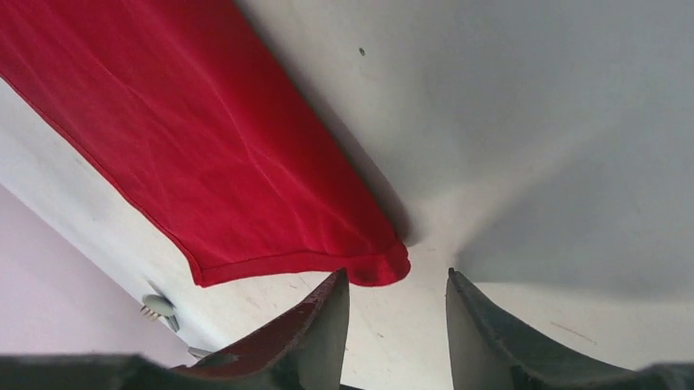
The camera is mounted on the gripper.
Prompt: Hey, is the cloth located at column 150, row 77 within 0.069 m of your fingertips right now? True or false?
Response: false

